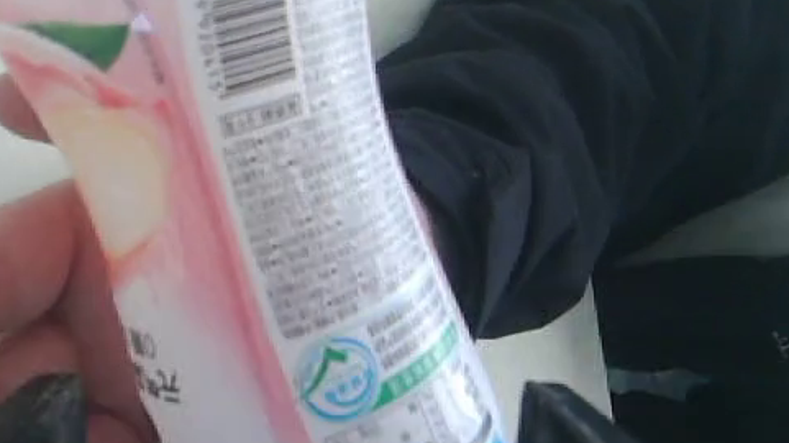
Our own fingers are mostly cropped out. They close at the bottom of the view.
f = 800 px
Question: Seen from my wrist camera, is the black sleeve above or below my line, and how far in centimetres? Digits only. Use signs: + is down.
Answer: -0.4

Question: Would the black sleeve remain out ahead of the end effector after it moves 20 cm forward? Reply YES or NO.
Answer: YES

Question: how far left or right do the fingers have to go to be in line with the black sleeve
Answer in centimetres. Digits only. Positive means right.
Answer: +12.1

